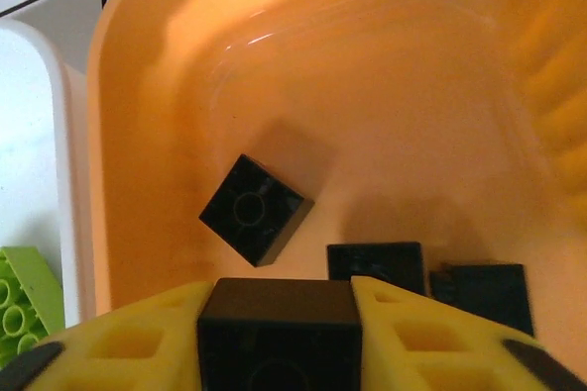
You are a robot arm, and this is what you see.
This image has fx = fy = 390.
Operator: Where would you grab the orange tray at pixel (151, 64), its right or left side, to pull it in toward the middle of the image?
Robot: right
Operator: Suppose the image were accidentally flipped top-to-bottom. On which side of centre would the orange tray at pixel (151, 64) then be, right or left?
Robot: left
